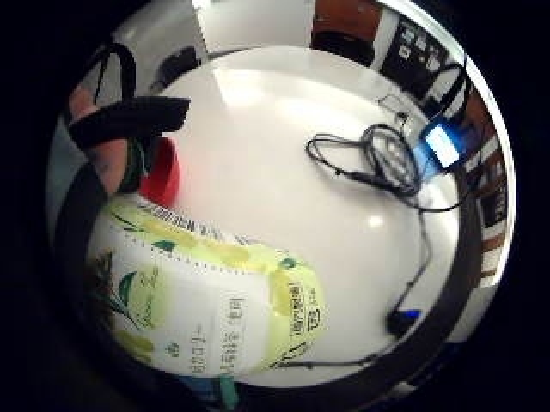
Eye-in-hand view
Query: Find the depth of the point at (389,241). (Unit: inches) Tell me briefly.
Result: It's about 6.3 inches away.
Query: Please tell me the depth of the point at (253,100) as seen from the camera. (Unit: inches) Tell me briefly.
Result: The camera is 8.9 inches from the point at (253,100).
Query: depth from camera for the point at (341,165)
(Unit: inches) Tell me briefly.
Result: Approximately 7.4 inches.
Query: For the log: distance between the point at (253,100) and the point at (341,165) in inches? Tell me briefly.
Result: Around 8.6 inches, point to point.
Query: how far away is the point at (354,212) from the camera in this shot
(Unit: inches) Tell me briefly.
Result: Approximately 6.7 inches.
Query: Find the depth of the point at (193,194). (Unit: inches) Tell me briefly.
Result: Close to 6.5 inches.
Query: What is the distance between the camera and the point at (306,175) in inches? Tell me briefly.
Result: Somewhere near 7.2 inches.
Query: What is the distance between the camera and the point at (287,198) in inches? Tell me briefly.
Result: That's 6.8 inches.
